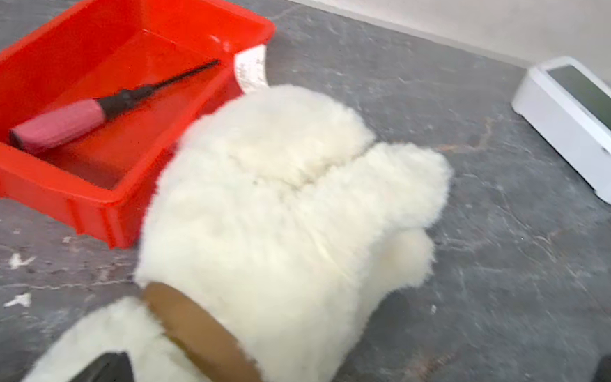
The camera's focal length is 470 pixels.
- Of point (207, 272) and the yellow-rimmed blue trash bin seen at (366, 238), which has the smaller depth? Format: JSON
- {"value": null}
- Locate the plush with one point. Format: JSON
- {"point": [288, 181]}
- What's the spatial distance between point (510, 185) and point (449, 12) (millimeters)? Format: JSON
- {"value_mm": 223}
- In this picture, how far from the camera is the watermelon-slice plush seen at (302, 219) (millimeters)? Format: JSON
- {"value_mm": null}
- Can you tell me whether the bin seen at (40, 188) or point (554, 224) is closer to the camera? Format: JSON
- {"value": "bin seen at (40, 188)"}
